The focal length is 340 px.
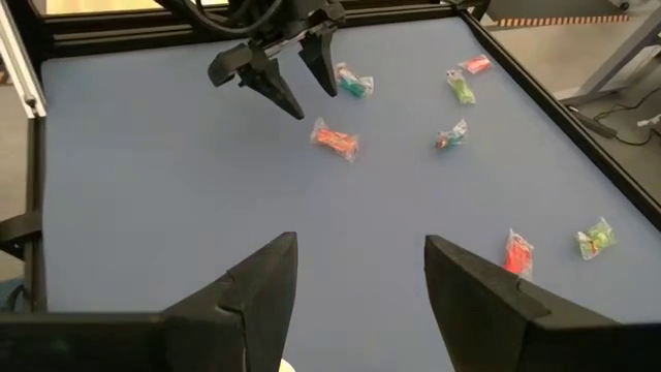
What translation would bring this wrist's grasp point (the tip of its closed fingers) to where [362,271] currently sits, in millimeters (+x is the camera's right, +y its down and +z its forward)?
(20, 72, 257)

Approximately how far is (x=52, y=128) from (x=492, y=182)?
56.8 centimetres

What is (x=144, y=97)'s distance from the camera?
44.7cm

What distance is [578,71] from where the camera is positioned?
2303 millimetres

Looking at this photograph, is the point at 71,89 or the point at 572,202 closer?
the point at 71,89

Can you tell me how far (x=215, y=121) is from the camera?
44.5 centimetres

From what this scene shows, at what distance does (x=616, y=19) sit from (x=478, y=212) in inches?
140.98

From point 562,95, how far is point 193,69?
2288 mm

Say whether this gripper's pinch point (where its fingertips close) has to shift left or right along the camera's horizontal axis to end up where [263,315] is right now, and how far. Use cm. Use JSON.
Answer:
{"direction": "left", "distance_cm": 2.5}

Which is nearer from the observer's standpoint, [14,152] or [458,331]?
[458,331]

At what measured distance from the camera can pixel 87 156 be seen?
0.387m

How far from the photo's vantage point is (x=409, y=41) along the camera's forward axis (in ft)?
2.033

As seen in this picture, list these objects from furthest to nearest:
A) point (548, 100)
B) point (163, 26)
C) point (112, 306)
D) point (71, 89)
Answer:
point (548, 100), point (163, 26), point (71, 89), point (112, 306)

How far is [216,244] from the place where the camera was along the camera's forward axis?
35.6 centimetres

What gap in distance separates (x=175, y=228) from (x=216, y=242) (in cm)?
4.7

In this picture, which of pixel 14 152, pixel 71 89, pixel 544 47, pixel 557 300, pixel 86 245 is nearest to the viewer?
pixel 557 300

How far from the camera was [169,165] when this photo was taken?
398mm

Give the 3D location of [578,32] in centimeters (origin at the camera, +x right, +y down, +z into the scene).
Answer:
(192.7, -122.2, 261.6)

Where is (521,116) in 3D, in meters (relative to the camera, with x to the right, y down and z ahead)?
(0.313, -0.120, 0.559)

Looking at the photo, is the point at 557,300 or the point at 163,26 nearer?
the point at 557,300

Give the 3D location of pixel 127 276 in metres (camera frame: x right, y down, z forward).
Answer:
(-0.201, 0.086, 0.324)

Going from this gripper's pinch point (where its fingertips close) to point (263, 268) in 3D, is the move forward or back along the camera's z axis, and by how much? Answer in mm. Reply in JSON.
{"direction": "back", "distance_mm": 32}

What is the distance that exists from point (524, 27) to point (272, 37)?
2818 mm

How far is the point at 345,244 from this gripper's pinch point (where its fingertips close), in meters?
0.275

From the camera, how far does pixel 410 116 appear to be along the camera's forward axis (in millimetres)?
512

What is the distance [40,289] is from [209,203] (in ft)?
0.547

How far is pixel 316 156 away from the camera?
1.449 ft
